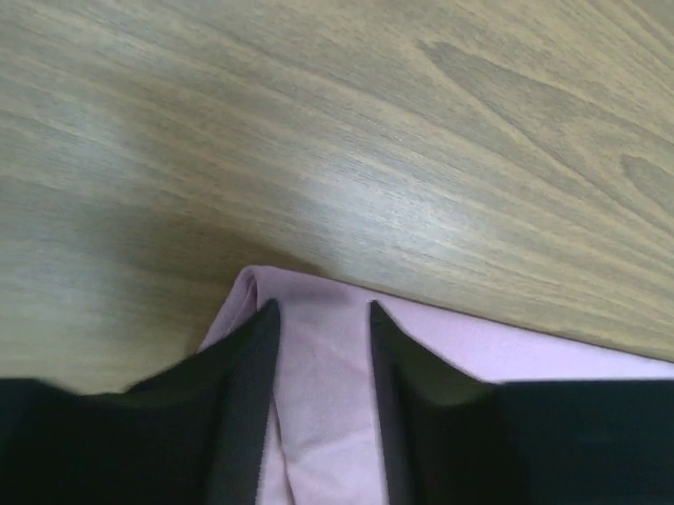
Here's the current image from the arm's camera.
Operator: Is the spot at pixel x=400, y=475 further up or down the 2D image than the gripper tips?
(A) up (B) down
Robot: B
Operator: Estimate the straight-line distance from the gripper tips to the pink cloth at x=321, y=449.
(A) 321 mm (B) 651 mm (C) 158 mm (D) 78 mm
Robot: D
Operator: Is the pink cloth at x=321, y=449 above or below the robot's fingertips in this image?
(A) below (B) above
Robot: A
